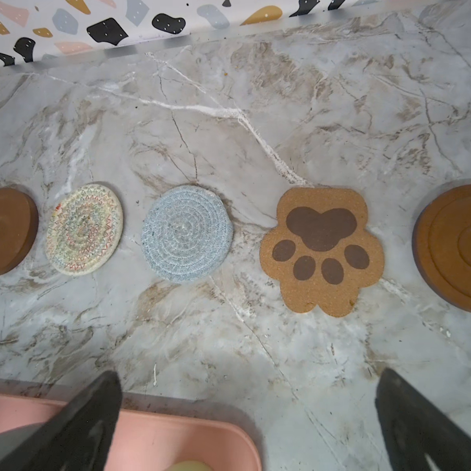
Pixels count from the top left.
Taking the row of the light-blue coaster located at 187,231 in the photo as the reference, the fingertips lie below it.
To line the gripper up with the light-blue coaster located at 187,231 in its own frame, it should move 65 millimetres left and 43 millimetres down.
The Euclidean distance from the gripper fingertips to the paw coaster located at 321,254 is 183 millimetres.
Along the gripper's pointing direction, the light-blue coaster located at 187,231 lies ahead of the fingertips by 202 millimetres.
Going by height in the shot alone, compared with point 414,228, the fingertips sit lower.
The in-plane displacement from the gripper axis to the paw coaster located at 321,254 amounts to 74 millimetres right and 47 millimetres down.
